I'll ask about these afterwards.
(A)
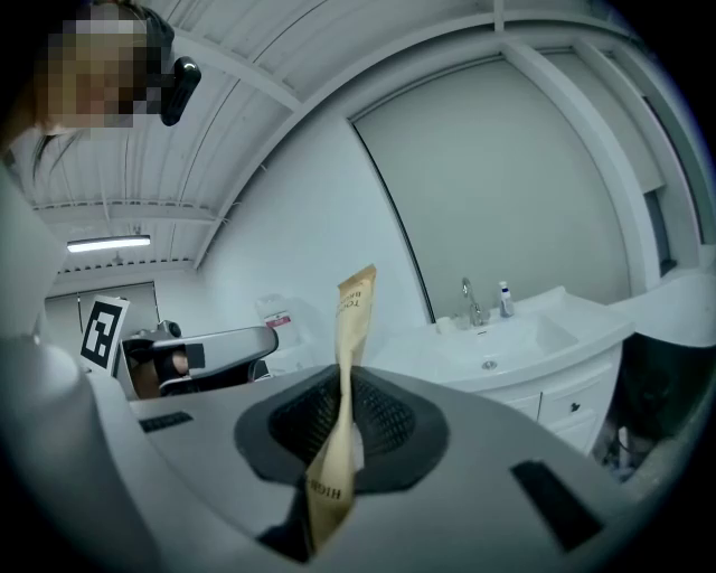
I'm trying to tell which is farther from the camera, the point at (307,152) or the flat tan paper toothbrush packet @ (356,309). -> The point at (307,152)
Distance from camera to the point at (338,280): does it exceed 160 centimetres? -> No
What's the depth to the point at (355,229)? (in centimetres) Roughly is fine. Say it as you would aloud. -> One hundred three centimetres
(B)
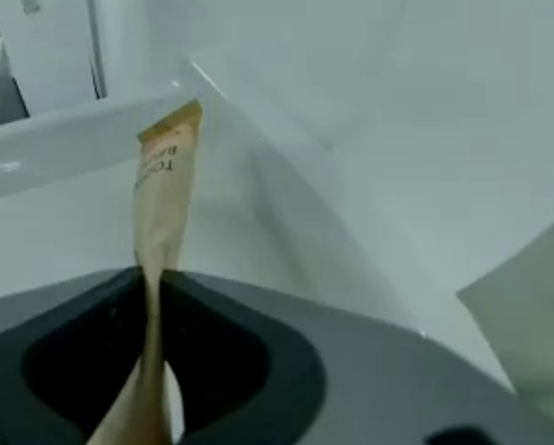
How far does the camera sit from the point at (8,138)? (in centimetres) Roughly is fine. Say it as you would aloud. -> Fourteen centimetres
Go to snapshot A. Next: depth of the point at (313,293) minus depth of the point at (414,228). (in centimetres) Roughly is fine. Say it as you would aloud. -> Twenty-six centimetres
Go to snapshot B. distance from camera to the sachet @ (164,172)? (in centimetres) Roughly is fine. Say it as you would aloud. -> Eleven centimetres
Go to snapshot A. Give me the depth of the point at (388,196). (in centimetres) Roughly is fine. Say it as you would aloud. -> One hundred one centimetres
